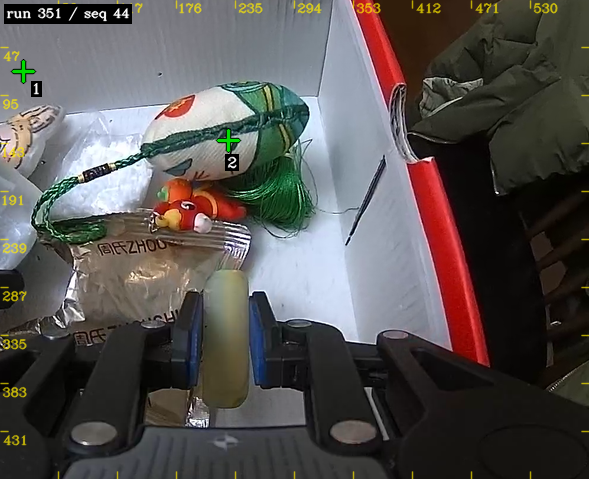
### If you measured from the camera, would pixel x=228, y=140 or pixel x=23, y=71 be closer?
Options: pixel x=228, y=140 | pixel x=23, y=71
pixel x=228, y=140

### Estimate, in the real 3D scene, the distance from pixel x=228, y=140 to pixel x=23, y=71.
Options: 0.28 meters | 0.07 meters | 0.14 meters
0.14 meters

